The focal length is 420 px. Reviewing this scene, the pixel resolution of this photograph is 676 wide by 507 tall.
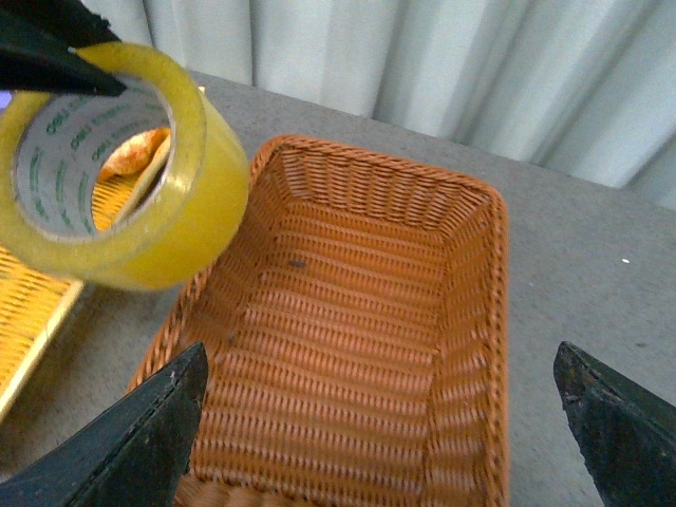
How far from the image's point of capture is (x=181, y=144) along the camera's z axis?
0.571ft

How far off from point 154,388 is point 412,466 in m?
0.271

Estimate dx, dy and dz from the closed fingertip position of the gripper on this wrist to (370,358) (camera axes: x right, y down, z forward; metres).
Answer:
(0.018, 0.060, 0.248)

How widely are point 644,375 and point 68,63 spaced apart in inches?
19.18

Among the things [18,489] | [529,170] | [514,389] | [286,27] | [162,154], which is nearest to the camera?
[18,489]

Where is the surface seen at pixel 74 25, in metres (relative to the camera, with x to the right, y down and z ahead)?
(-0.120, -0.106, 0.189)

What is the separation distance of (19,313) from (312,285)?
240 mm

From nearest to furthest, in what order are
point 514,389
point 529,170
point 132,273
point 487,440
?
point 132,273, point 487,440, point 514,389, point 529,170

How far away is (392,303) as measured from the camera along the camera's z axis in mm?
383

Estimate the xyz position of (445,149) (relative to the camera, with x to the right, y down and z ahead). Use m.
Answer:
(0.139, -0.143, 0.550)

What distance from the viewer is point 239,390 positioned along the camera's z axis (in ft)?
1.044

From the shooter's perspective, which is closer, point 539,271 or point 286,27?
point 539,271

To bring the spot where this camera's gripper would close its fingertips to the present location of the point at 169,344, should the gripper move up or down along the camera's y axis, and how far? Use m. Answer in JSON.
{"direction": "down", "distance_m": 0.035}

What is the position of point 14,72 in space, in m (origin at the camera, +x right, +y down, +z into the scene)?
(-0.130, -0.074, 0.167)

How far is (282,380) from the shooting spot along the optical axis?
32.7cm

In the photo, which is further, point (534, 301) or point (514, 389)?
point (534, 301)

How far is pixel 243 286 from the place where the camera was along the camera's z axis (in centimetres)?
36.0

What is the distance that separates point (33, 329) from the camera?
33.2 centimetres

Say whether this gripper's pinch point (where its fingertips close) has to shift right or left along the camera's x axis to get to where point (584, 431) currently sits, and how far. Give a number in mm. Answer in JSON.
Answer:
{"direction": "right", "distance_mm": 45}

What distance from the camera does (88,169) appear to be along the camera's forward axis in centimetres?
22.7

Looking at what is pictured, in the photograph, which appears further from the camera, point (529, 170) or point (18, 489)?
point (529, 170)

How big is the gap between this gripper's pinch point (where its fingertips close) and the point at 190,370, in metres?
0.041

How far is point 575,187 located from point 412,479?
0.429 m

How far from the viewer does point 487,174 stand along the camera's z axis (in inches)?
20.95

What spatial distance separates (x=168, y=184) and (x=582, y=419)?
0.523 ft

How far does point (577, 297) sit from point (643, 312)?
0.071 m

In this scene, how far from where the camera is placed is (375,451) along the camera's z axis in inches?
12.05
